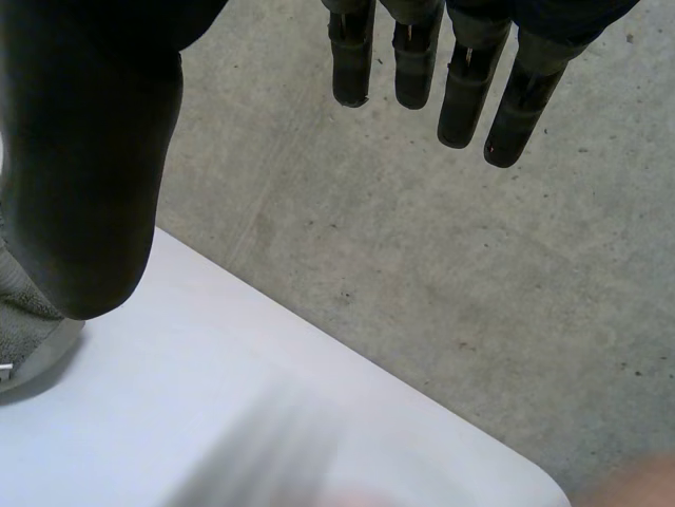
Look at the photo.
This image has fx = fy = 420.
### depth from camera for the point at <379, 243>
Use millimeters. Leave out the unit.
675

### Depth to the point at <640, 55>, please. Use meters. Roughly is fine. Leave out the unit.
0.55

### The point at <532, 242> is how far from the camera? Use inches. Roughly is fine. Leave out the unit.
24

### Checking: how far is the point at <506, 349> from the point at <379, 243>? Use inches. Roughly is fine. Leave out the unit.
10

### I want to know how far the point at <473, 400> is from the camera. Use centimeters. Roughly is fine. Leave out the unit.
68

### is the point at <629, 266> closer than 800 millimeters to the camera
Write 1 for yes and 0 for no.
1

